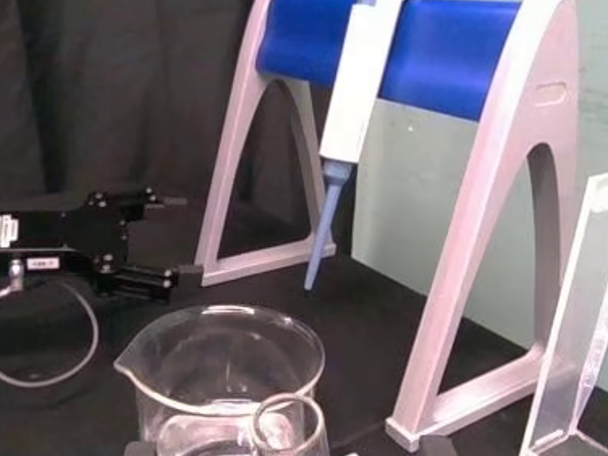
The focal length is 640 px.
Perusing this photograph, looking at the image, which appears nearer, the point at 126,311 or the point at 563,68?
the point at 563,68

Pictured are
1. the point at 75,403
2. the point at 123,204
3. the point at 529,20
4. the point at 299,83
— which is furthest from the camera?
the point at 299,83

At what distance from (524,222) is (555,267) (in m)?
0.440

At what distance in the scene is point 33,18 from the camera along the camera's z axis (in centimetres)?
78.5

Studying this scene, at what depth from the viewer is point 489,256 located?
94.3 cm

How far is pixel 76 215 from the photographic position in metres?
0.456

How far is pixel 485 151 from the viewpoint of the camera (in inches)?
14.76

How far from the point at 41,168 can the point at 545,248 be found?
26.12 inches

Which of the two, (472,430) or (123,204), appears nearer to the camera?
(472,430)

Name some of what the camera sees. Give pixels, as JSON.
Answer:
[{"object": "beaker", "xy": [209, 387]}]

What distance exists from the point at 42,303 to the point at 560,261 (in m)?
0.436

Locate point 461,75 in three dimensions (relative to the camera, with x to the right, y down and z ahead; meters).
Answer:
(0.095, -0.093, 0.406)

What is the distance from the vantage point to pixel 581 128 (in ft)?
2.597

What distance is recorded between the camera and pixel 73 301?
57.7 cm

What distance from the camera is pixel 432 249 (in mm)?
1019

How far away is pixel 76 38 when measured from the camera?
2.704 ft

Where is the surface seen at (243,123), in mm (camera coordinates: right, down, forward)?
(-57, -97, 597)

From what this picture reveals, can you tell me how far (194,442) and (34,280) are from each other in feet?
0.761
